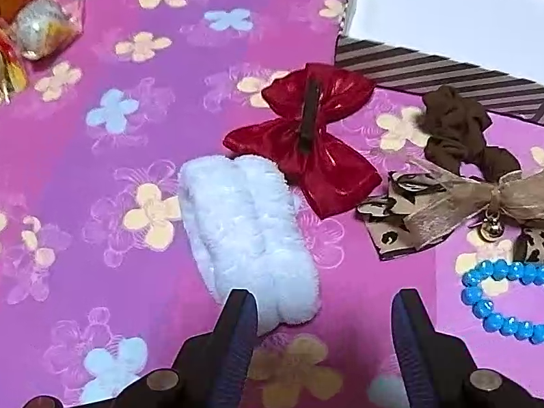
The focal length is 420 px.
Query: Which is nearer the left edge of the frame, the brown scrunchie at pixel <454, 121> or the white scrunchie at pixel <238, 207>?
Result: The white scrunchie.
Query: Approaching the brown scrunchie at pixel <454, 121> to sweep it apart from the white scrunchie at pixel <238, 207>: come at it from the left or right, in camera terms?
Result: Left.
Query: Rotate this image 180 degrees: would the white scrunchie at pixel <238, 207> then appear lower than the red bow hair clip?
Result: No.
